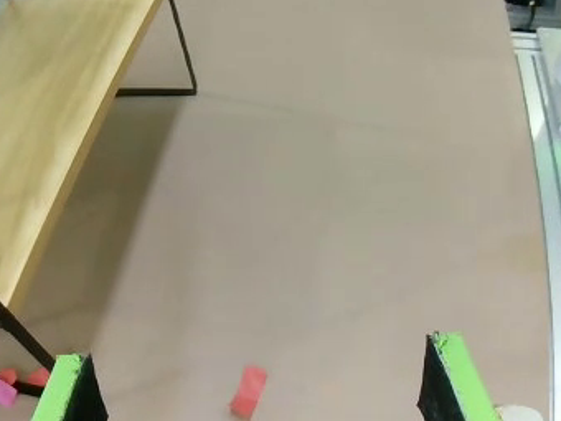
Out of the shelf at (x=0, y=104) and pixel (x=436, y=108), closest to the camera is the shelf at (x=0, y=104).
The depth of the red scrap at (x=249, y=390) is 0.485 m.
In the real scene, the red scrap at (x=249, y=390) and pixel (x=436, y=108) are separated by 0.380 m, point to point.
